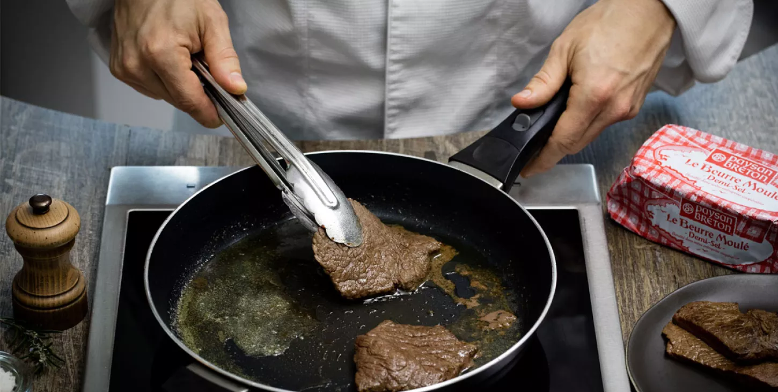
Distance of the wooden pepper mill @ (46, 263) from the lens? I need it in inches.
29.5
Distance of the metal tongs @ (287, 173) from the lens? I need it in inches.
32.0
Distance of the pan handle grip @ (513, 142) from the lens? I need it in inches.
32.9
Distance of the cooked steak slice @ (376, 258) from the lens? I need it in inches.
32.1
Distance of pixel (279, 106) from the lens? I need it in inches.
40.3
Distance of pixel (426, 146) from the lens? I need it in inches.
37.9
